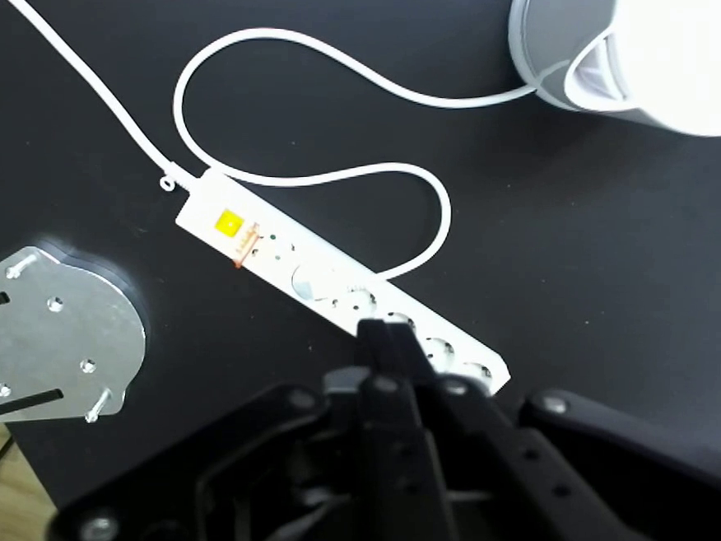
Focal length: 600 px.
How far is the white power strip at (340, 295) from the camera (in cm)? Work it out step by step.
True size ≈ 5.8 cm
Edge pixels: (326, 319), (361, 264)
Size in pixels = sqrt((361 - 326)^2 + (319 - 264)^2) = 65 px
Depth = focal length * true size / size in pixels = 600 * 5.8 / 65 = 53.5 cm
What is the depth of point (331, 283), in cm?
51.4
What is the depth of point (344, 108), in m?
0.492
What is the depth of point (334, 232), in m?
0.536
